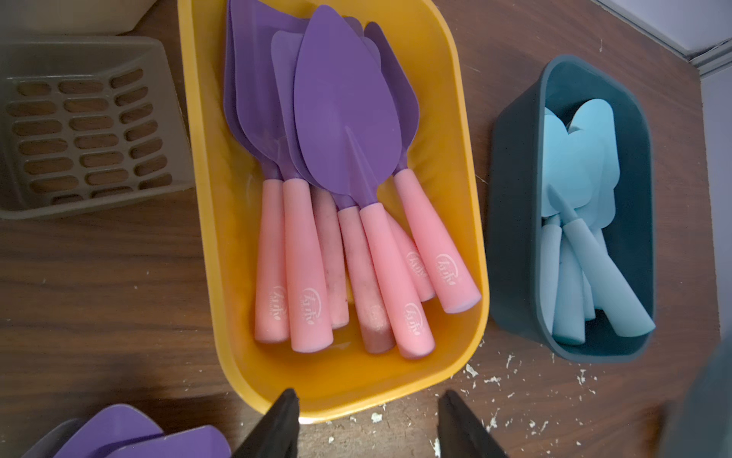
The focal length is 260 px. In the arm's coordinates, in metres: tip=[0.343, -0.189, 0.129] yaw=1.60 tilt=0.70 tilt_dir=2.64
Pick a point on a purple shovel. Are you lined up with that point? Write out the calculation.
Purple shovel: at (453, 283)
Where the gripper would land if lowered vertically: (324, 341)
Error right in the image: about 0.081 m
Error up in the image: about 0.032 m
Image right, in the arm's axes = (cos(yaw), sin(yaw)) = (cos(1.60), sin(1.60)) = (-0.029, 1.000)
Image up, in the arm's axes = (-sin(yaw), cos(yaw)) = (-1.000, -0.029)
Move = error right * image right + error up * image up = 0.081 * (-0.029, 1.000) + 0.032 * (-1.000, -0.029) = (-0.034, 0.080) m
New position = tip + move = (0.343, -0.189) + (-0.034, 0.080) = (0.309, -0.109) m
Distance to move = sqrt((-0.034)^2 + 0.080^2) = 0.087 m
Lined up (within 0.02 m)? 0.087 >= 0.02, so no
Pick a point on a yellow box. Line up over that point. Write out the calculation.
Yellow box: at (341, 380)
Where the gripper would land if lowered vertically: (324, 341)
Error right in the image: about 0.011 m
Error up in the image: about -0.022 m
Image right, in the arm's axes = (cos(yaw), sin(yaw)) = (cos(1.60), sin(1.60)) = (-0.029, 1.000)
Image up, in the arm's axes = (-sin(yaw), cos(yaw)) = (-1.000, -0.029)
Move = error right * image right + error up * image up = 0.011 * (-0.029, 1.000) + (-0.022) * (-1.000, -0.029) = (0.022, 0.012) m
New position = tip + move = (0.343, -0.189) + (0.022, 0.012) = (0.365, -0.177) m
Distance to move = sqrt(0.022^2 + 0.012^2) = 0.025 m
Lined up to begin with (within 0.02 m)? 0.025 >= 0.02, so no
